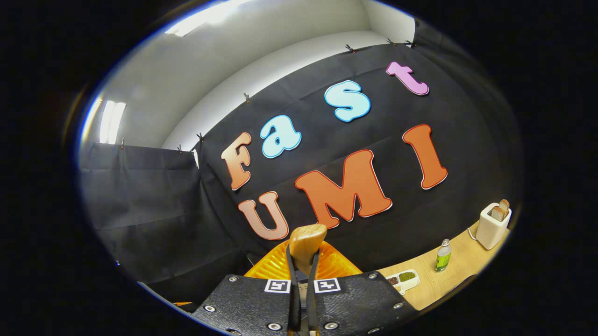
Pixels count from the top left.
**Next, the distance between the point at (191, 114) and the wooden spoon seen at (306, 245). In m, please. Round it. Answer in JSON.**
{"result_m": 1.57}

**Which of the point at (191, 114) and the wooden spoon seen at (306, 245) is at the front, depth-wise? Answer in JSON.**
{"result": "wooden spoon seen at (306, 245)"}

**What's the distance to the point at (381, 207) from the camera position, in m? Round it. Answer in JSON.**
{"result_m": 0.56}

